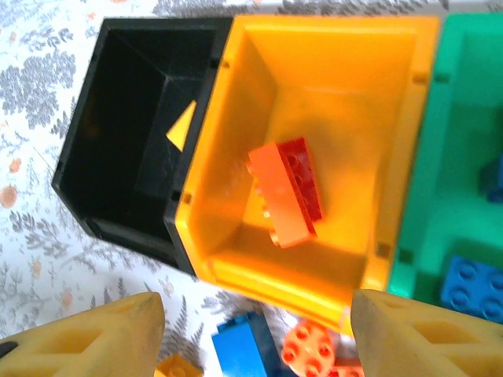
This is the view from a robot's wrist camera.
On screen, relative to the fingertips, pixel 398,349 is lower.
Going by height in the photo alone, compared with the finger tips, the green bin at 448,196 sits higher.
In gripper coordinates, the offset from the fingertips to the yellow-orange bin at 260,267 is 0.4cm to the right, 6.7cm down and 9.9cm forward.
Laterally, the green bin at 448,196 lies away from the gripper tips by 13.0cm to the right.
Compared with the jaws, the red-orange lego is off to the right.
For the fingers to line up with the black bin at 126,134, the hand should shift 11.6cm to the left.
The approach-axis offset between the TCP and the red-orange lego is 9.9cm.
